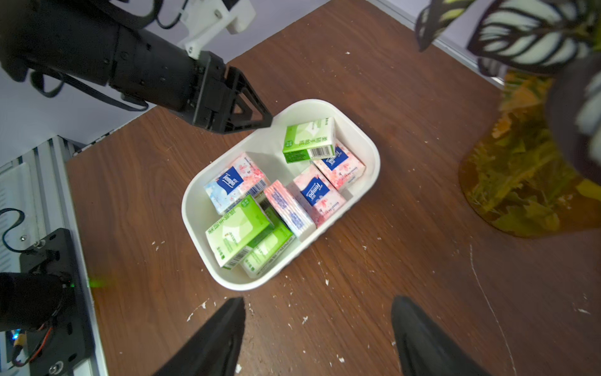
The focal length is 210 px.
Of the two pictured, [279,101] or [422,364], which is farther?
[279,101]

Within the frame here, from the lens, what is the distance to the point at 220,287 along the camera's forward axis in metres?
0.301

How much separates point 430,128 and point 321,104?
0.194 metres

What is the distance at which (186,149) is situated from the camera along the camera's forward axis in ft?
1.346

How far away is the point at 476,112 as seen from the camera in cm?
35.5

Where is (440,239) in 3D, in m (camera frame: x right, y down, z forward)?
(0.190, 0.065, 0.282)

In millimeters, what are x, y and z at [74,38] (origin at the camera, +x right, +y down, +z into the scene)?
(-167, -103, 164)

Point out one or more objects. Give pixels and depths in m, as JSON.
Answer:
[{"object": "storage box", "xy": [240, 285], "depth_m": 0.234}]

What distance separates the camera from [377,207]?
12.30 inches

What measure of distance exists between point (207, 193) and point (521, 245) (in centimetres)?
42.0

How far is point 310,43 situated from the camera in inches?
19.37

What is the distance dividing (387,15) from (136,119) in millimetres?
605

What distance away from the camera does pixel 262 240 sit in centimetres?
27.5

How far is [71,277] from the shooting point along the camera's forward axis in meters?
0.331

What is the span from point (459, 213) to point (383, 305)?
16.1cm

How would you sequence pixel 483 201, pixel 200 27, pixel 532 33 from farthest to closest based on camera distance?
1. pixel 483 201
2. pixel 200 27
3. pixel 532 33

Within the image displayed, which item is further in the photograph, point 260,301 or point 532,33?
point 260,301

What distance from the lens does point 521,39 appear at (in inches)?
4.77
